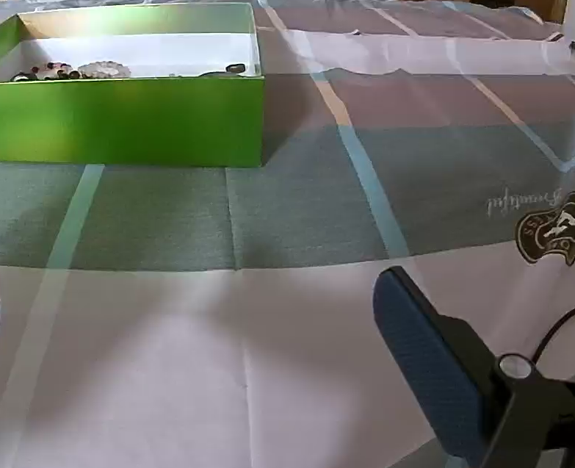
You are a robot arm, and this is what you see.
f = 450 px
A string stretched from the tablecloth seen at [195, 372] to the green box seen at [98, 125] would measure 19 centimeters.
In this photo, of the green box seen at [98, 125] and the tablecloth seen at [195, 372], the more distant one is the green box.
The real-world distance between the surface at [272, 161] and the surface at [296, 117] is approximately 8 centimeters.
From the surface at [141, 231] to the surface at [132, 355] it is 9 centimeters.
Looking through the camera, the surface at [141, 231] is about 28 centimeters away.
Depth comparison of the surface at [300, 176] and the surface at [254, 345]: the farther is the surface at [300, 176].
